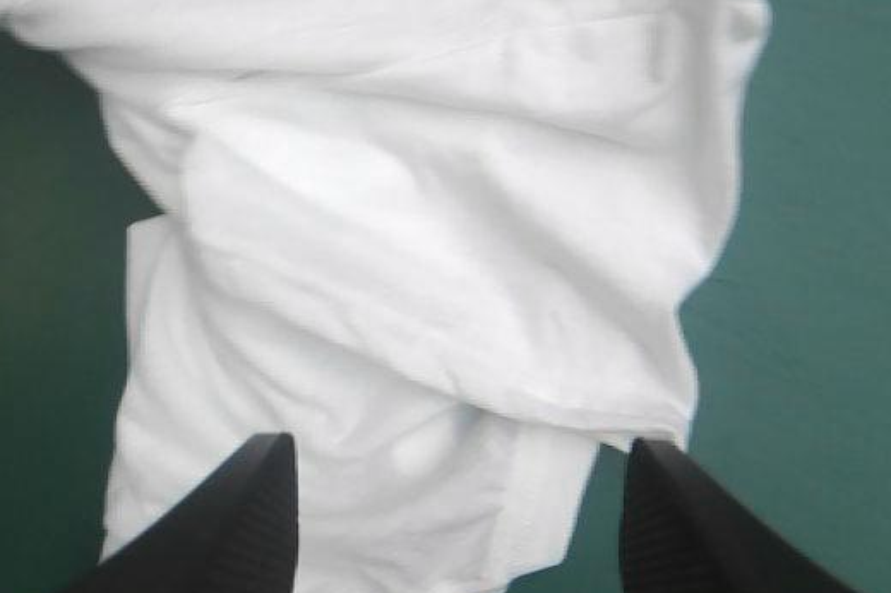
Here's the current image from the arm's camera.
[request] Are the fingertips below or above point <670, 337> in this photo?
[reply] The fingertips appear below point <670, 337> in the photo.
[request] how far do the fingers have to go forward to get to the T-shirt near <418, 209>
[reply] Looks like 18.1 centimetres.
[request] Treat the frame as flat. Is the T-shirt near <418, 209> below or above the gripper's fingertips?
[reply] The T-shirt near <418, 209> appears above the gripper's fingertips in the frame.
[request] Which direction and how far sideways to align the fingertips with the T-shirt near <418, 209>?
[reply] Just about 1.3 centimetres left.
